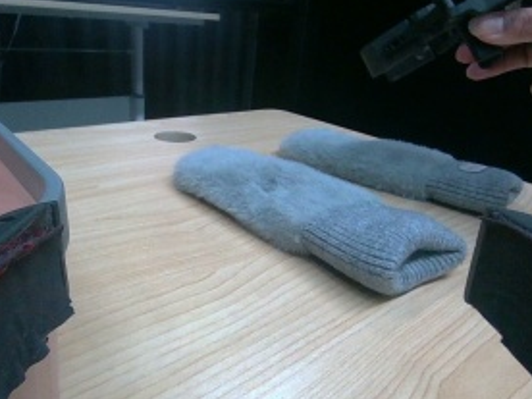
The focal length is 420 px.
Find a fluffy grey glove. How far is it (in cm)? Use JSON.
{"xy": [303, 209], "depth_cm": 27.0}
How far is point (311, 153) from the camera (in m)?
0.416
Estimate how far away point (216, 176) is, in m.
0.310
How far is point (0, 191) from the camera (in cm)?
17.6
